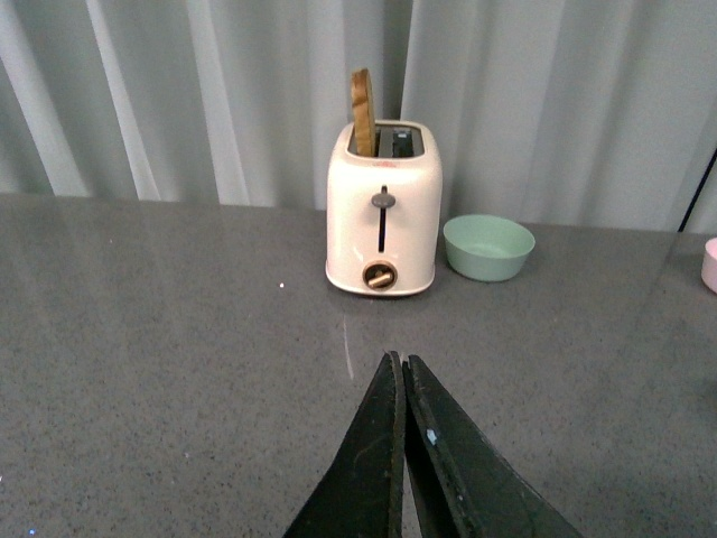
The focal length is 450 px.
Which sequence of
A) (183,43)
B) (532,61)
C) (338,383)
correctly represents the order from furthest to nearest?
(183,43)
(532,61)
(338,383)

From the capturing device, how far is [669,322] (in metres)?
0.520

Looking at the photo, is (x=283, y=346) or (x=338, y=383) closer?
(x=338, y=383)

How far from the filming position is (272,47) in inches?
25.79

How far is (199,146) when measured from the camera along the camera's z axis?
0.746 meters

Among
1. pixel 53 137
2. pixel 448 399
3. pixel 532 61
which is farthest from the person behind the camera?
pixel 53 137

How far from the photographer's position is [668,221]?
0.715m

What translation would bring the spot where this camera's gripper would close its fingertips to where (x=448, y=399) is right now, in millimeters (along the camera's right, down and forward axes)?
(8, 1, -20)

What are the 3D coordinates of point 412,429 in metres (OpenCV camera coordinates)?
(0.010, 0.028, 0.082)

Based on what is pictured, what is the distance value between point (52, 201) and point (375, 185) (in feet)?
2.214

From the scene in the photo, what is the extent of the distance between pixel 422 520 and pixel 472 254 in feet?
1.647

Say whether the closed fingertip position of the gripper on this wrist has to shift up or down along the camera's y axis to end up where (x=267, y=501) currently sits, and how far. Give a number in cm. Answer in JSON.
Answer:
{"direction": "down", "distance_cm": 14.4}

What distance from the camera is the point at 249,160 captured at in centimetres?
72.2

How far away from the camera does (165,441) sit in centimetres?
37.1

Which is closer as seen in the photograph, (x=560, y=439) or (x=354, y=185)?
(x=560, y=439)

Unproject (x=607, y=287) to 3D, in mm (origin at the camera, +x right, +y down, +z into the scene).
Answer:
(328, 16, 584)

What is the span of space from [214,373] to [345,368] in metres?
0.129

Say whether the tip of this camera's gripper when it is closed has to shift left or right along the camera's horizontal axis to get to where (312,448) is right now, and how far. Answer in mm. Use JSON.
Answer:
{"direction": "left", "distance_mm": 47}

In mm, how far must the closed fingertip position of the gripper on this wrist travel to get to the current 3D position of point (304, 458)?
289

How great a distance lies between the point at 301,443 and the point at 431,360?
16.0 centimetres

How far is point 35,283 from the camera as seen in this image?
0.575 metres

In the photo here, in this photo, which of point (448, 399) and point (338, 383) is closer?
point (448, 399)

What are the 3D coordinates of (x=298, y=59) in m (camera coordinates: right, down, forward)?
(-0.088, -0.317, 0.656)

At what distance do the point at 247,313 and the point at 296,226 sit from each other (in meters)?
0.240

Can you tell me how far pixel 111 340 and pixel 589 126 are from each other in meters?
0.701

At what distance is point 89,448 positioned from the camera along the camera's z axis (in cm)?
36.3

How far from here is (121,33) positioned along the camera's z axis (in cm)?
63.1
